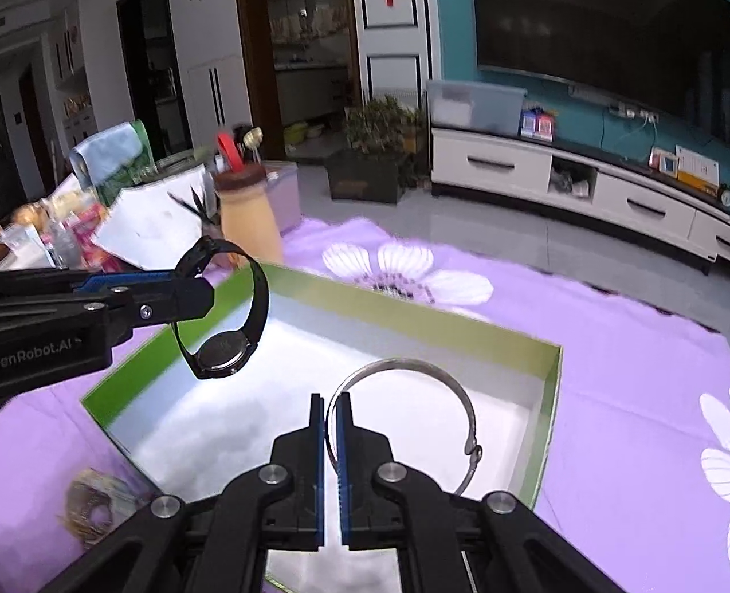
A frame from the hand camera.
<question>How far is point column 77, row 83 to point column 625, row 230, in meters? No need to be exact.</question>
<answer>5.0</answer>
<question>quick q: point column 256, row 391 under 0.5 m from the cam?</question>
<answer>Yep.</answer>
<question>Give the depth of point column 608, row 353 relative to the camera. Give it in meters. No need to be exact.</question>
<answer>0.3</answer>
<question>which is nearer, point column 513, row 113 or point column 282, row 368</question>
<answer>point column 282, row 368</answer>
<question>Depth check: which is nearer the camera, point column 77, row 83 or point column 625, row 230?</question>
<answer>point column 625, row 230</answer>
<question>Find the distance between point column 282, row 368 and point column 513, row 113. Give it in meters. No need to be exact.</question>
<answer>1.6</answer>
